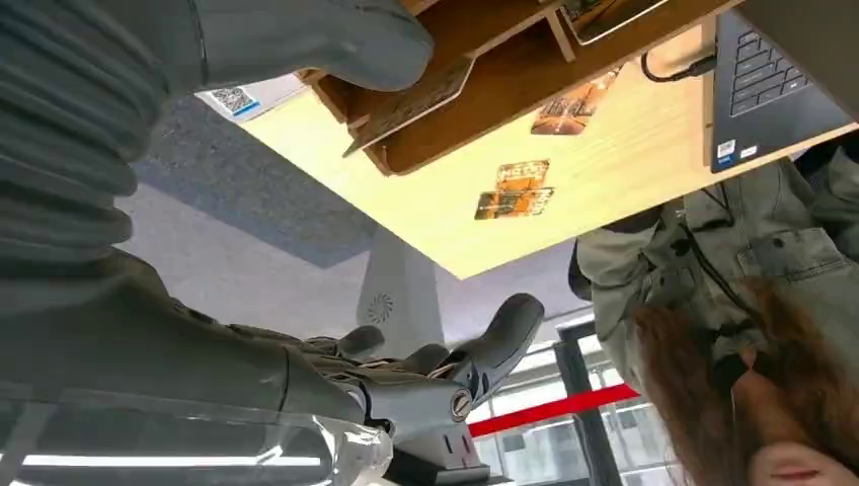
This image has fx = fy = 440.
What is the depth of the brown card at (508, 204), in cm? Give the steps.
True size ≈ 8.6 cm
Edge pixels: (478, 206), (547, 202)
Size in pixels = √((547 - 478)² + (206 - 202)²) = 69 px
Distance from the camera = focal length × true size / size in pixels = 440 × 8.6 / 69 = 54.8 cm
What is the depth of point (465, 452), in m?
1.248
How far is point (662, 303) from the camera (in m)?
0.853
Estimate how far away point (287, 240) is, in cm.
204.1
